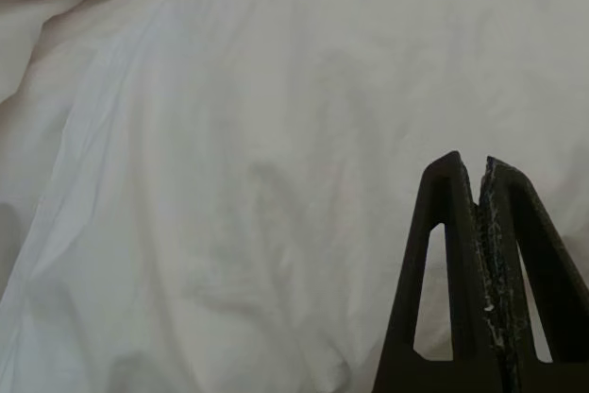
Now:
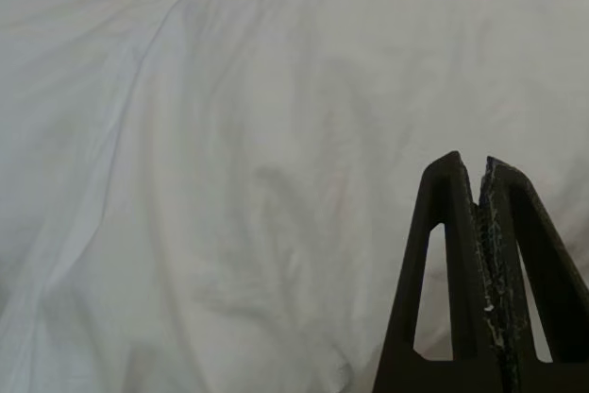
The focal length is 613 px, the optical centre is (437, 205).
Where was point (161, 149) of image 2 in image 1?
[152, 142]
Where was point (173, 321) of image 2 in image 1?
[163, 317]
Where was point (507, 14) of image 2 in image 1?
[504, 6]
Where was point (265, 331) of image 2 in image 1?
[258, 326]
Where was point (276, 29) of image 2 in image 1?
[269, 21]
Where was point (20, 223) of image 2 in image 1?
[9, 217]
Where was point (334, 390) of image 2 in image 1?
[329, 388]
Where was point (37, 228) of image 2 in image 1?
[26, 222]
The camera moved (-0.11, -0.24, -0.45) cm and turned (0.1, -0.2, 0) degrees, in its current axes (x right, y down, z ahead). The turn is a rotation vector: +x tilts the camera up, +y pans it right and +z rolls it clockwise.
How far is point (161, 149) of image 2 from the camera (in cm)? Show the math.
In image 1: (152, 142)
Lens distortion: small
Without the rotation = (152, 142) rotated by (-0.1, 0.2, 0) degrees = (155, 143)
Parallax in x = 155 − 161 = -6 px, too small to triangulate
Depth by eye ≈ 30.2 cm
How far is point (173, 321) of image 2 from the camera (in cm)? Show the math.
In image 1: (163, 317)
Lens distortion: small
Without the rotation = (163, 317) rotated by (-0.1, 0.2, 0) degrees = (165, 318)
Parallax in x = 165 − 173 = -8 px, too small to triangulate
Depth by eye ≈ 27.4 cm
